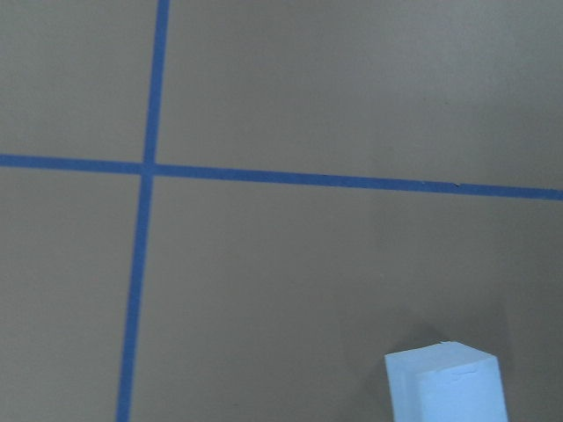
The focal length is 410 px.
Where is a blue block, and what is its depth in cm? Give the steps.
Position in the image: (446, 381)
Edge pixels: (389, 381), (500, 381)
Size in pixels = 500 - 389 = 111 px
Real size: about 7.2 cm
Distance from the camera = focal length * real size / size in pixels = 410 * 7.2 / 111 = 26.6 cm
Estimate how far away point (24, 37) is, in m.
0.311
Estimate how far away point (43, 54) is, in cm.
31.1
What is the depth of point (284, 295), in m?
0.316
